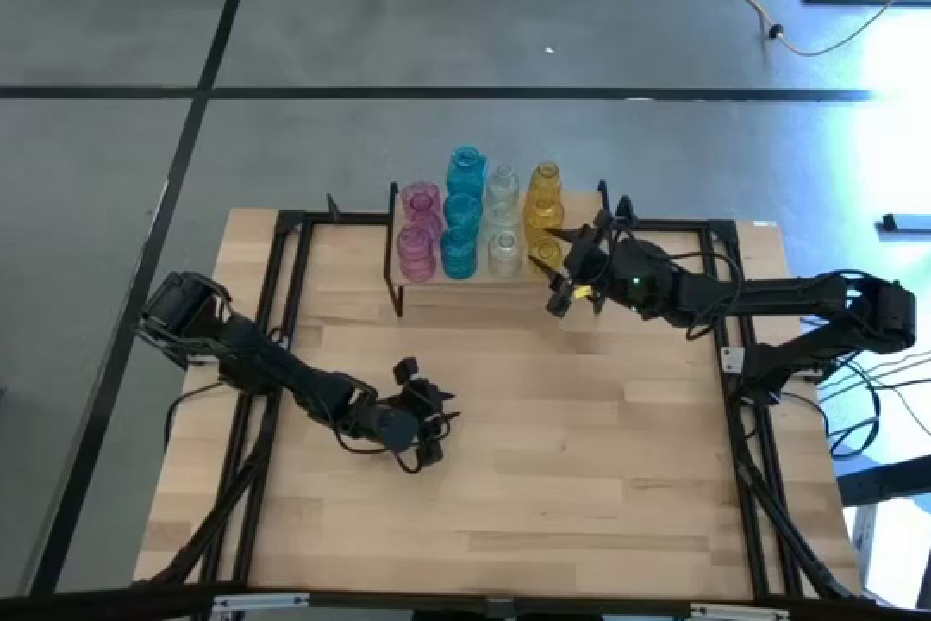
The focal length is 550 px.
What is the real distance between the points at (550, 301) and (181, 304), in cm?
50.6
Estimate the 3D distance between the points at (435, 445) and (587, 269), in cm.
37.3
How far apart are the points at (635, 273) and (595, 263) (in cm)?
8.7
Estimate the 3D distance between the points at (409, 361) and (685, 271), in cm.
46.9
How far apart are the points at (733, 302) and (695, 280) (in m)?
0.07
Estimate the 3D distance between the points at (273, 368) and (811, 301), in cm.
70.3
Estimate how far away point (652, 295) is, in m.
0.82
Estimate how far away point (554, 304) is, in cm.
84.7
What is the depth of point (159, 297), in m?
0.68
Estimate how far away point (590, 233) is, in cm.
86.0
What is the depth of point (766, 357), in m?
0.90
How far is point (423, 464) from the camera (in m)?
0.90
